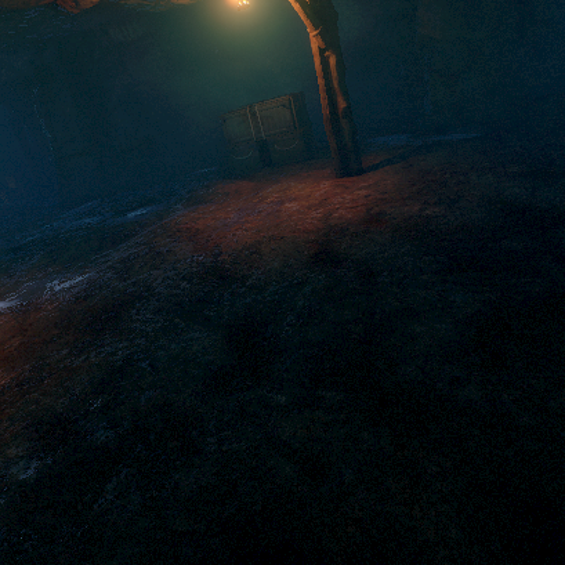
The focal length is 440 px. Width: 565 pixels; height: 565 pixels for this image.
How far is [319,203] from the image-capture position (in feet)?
25.2

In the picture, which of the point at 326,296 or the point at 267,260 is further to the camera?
the point at 267,260

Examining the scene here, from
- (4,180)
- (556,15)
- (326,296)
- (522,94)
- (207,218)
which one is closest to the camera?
(326,296)

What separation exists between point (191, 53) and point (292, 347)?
541 inches

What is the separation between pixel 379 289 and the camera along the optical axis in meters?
4.50

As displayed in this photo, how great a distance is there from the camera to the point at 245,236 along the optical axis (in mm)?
6867

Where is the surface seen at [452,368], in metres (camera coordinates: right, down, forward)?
(1.16, 0.57, 3.39)

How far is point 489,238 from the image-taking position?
5.32 metres

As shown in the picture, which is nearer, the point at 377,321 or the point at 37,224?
the point at 377,321

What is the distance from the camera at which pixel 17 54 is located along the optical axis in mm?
11724

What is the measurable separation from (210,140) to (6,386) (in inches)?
467

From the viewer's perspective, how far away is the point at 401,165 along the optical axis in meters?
8.92

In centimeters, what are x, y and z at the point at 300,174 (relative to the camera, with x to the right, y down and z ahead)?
(39, -258, 1036)

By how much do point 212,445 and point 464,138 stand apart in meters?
8.91

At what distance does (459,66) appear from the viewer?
1053 cm

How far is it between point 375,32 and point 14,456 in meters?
13.4

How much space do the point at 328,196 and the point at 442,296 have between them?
416 cm

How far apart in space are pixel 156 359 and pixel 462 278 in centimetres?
297

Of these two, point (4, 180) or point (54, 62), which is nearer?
point (54, 62)

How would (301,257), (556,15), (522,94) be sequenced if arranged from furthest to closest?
(556,15), (522,94), (301,257)

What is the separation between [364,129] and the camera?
13.9m

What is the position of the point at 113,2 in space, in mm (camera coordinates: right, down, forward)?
(-3916, -6554, 9202)

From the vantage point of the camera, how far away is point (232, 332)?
4475mm
